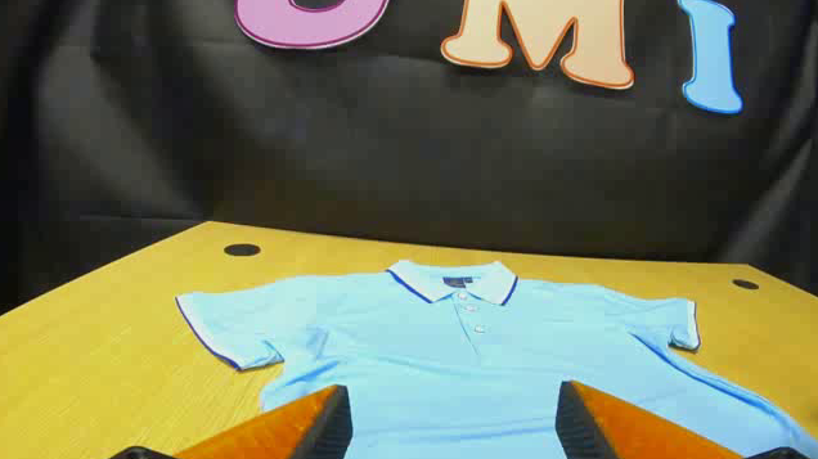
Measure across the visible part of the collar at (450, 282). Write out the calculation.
Real size ≈ 14.7 cm
Endpoints: (399, 282), (516, 283)
Size in the image = √((516 - 399)² + (283 - 282)²) = 117 px
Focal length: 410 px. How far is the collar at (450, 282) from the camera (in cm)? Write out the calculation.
Distance from the camera = focal length × real size / size in the image = 410 × 14.7 / 117 = 51.5 cm
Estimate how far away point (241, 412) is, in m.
0.212
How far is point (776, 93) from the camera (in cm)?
64.7
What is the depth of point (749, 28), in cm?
61.6
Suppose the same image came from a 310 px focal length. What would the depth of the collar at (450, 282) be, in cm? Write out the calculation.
Distance from the camera = focal length × real size / size in the image = 310 × 14.7 / 117 = 38.9 cm
